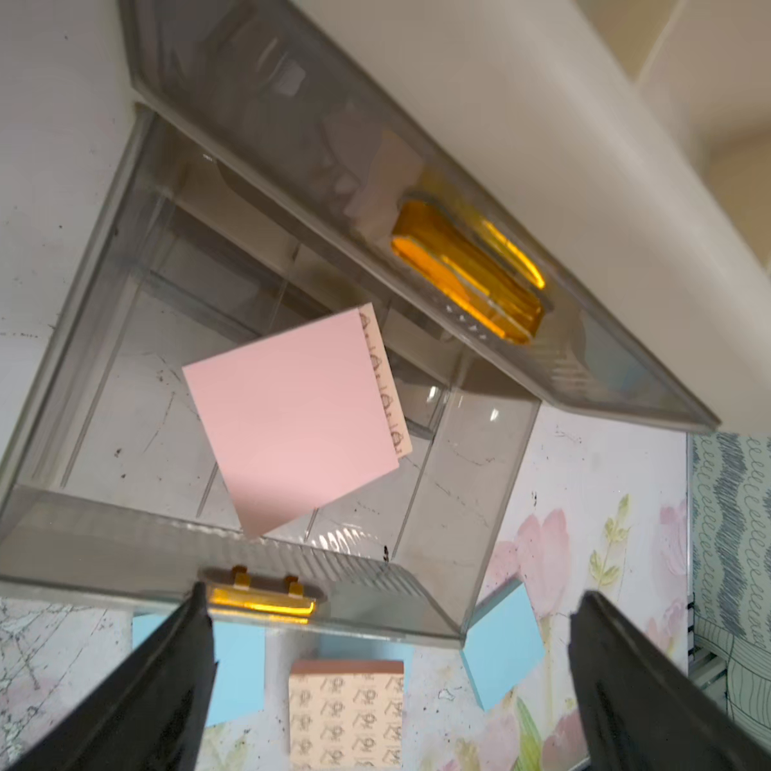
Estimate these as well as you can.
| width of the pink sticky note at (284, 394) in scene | 3 inches. |
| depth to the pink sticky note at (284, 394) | 7 inches. |
